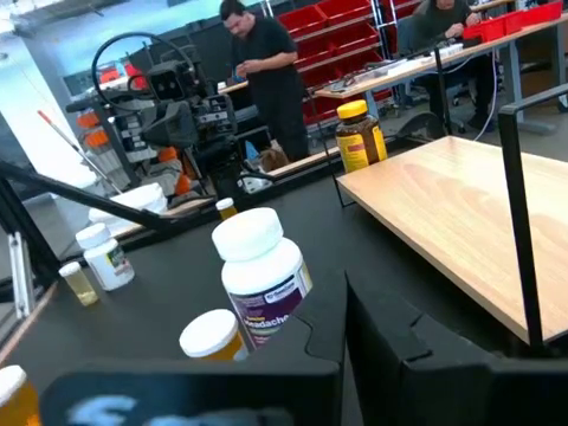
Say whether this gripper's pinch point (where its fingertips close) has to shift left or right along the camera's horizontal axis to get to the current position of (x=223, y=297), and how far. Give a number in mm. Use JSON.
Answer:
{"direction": "left", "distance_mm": 89}

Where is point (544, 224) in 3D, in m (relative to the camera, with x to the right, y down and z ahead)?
(0.216, 0.009, 0.303)

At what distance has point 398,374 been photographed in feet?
0.198

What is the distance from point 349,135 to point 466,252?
1.050 feet

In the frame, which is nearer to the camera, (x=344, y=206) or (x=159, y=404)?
(x=159, y=404)

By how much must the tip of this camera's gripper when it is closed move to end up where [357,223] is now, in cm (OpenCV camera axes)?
(8.7, -0.5, 42.0)

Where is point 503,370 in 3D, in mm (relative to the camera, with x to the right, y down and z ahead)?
(20, 14, 33)

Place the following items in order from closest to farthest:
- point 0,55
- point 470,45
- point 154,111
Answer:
1. point 154,111
2. point 470,45
3. point 0,55

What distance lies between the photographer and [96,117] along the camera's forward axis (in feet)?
8.453

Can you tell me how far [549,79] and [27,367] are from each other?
3.572 m

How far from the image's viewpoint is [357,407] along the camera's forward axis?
26.6 cm

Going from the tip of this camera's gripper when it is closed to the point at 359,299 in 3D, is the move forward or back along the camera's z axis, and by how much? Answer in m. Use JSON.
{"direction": "back", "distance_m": 0.026}

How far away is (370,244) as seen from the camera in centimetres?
46.2

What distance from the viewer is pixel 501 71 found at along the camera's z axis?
2.876m

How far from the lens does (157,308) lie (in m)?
0.497

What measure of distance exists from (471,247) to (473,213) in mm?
63

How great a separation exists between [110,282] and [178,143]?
23.6cm

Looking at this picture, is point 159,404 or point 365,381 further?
point 365,381

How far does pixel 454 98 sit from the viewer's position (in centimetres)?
334.0

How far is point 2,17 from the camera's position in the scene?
3.932 metres

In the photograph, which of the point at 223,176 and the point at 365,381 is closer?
the point at 365,381

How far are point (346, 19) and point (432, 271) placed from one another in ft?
12.826

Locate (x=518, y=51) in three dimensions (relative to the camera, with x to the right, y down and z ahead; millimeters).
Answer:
(1847, -1270, 2892)

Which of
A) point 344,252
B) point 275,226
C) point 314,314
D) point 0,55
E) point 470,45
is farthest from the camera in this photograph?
point 0,55

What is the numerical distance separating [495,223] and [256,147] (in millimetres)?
3800

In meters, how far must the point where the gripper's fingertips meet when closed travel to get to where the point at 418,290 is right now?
0.276

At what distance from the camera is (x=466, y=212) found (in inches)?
14.36
